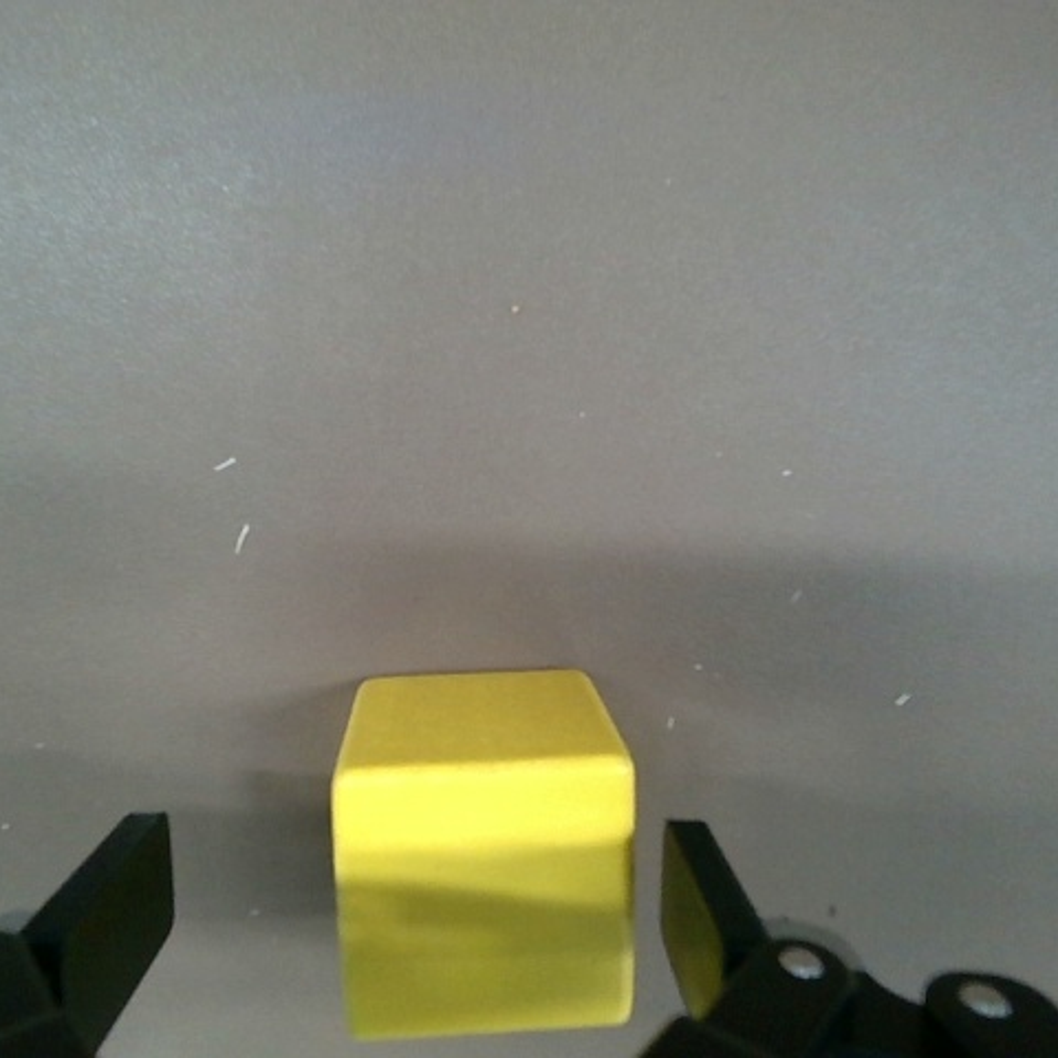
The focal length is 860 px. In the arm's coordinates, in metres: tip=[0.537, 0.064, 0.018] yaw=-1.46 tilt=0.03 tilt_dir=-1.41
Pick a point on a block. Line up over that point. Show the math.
Block: at (481, 851)
Spot straight below the gripper: (425, 842)
Offset right in the picture ≈ 0.009 m
Offset up in the picture ≈ 0.011 m
Picture right, in the arm's axes = (cos(yaw), sin(yaw)) = (cos(-1.46), sin(-1.46)) = (0.111, -0.994)
Picture up, in the arm's axes = (-sin(yaw), cos(yaw)) = (0.994, 0.111)
Move = offset right × picture right + offset up × picture up = 0.009 × (0.111, -0.994) + 0.011 × (0.994, 0.111) = (0.012, -0.008) m
Goal = tip + move = (0.537, 0.064) + (0.012, -0.008) = (0.549, 0.056) m
Distance to move = √(0.012² + (-0.008)²) = 0.014 m
Lined up before moving (within 0.02 m)? 0.014 < 0.02, so yes
